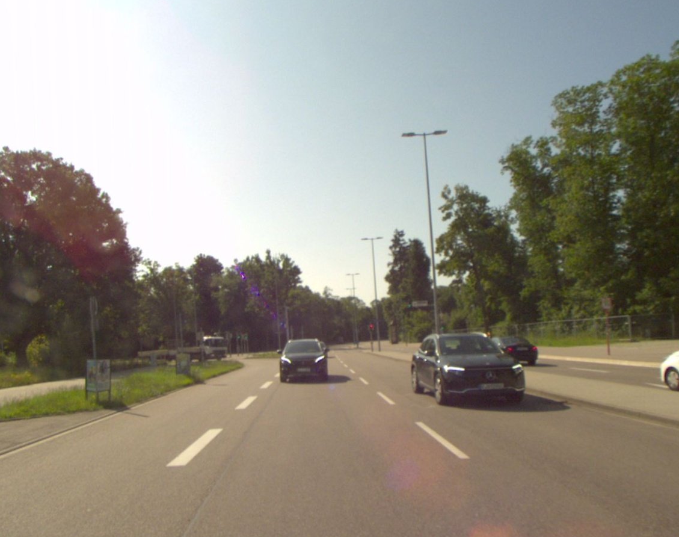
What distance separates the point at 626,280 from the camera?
45815 mm

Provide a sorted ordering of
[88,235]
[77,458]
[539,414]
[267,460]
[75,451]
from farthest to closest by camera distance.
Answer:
[88,235] > [539,414] > [75,451] > [77,458] > [267,460]

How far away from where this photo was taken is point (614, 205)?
161 ft

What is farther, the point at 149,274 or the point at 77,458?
the point at 149,274

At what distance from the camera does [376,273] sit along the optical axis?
196 ft

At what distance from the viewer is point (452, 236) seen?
72998mm

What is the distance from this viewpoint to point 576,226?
51.0 m

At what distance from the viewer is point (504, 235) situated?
6965cm

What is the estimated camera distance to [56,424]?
38.7ft

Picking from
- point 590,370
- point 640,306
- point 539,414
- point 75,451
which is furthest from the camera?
point 640,306

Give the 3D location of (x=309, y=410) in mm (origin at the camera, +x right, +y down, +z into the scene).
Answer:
(-738, 3363, 12504)

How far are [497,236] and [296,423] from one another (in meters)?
62.9

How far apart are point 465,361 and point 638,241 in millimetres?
38713

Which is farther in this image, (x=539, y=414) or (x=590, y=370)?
(x=590, y=370)

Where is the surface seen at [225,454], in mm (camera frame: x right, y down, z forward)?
(-1745, 2824, 7891)

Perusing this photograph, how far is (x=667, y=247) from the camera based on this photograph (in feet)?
155

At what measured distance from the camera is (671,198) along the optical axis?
45498mm

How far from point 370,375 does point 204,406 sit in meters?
9.50

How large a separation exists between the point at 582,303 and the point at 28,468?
52147 millimetres

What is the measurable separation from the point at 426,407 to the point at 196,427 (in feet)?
17.5

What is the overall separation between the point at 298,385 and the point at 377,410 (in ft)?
25.3

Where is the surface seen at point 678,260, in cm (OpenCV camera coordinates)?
(2683, -25, 4640)

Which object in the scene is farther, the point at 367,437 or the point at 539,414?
the point at 539,414
